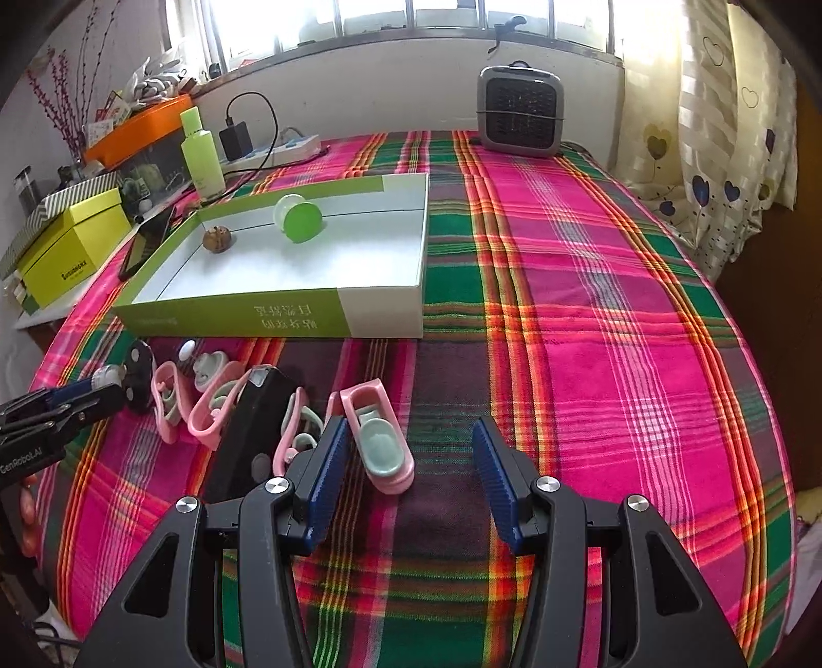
Q1. If the grey heater tows the pink clip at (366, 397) behind it, which way is the pair heading in the image, right or left?
A1. Right.

Q2. If a scanner moves across this frame right to left, which of the pink clip or the grey heater gets scanned earlier?
A2. The grey heater.

Q3. If y counts upward from the bottom of the image, does min(y of the grey heater, y of the pink clip) equal the y of the grey heater?
A3. No.

Q4. Which would a tape measure from the camera show a bigger reading for, the pink clip or the grey heater?
A4. The grey heater.

Q5. To get the pink clip sharp after focusing on the grey heater, would the focus have to move farther out?
A5. No.

